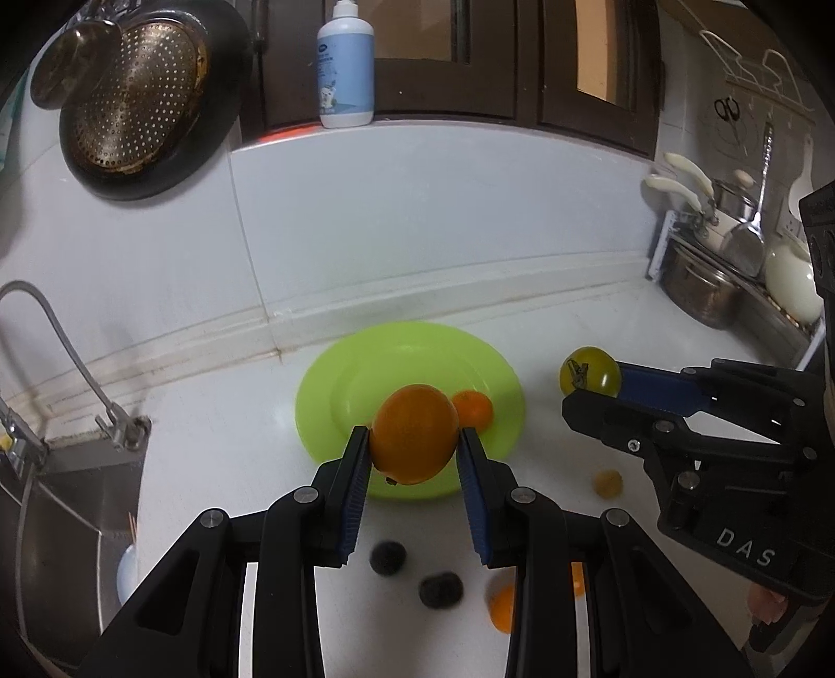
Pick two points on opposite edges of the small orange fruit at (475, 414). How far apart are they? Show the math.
Actual size: about 3.8 cm
Edge pixels: (467, 390), (481, 432)
Apparent size = sqrt((481 - 467)^2 + (432 - 390)^2) = 44 px
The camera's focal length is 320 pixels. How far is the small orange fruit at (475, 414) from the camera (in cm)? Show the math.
Distance = focal length * actual size / apparent size = 320 * 3.8 / 44 = 27.6 cm
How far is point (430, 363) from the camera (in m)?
0.35
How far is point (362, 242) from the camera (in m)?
0.34
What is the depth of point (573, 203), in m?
0.40
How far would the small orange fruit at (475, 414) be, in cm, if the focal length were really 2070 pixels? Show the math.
Distance = focal length * actual size / apparent size = 2070 * 3.8 / 44 = 178.8 cm
